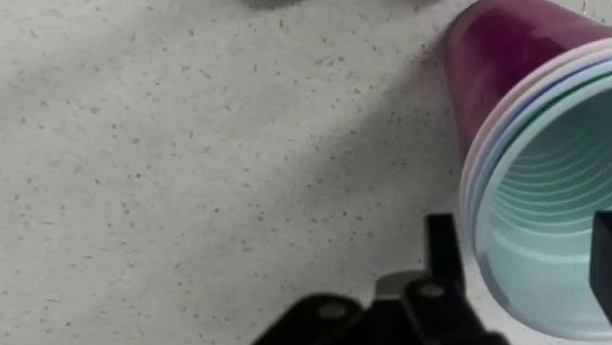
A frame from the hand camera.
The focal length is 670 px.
In camera coordinates, point (490, 322) has a depth of 0.380 m.
Between point (490, 322) and point (374, 140), the distance is 0.140 m.
The real-world distance between point (452, 168) and point (145, 1) is approximately 0.158 m.
Looking through the camera, point (194, 160) is about 0.326 m away.
Along the camera's viewing axis, point (374, 140) is 0.322 m out.
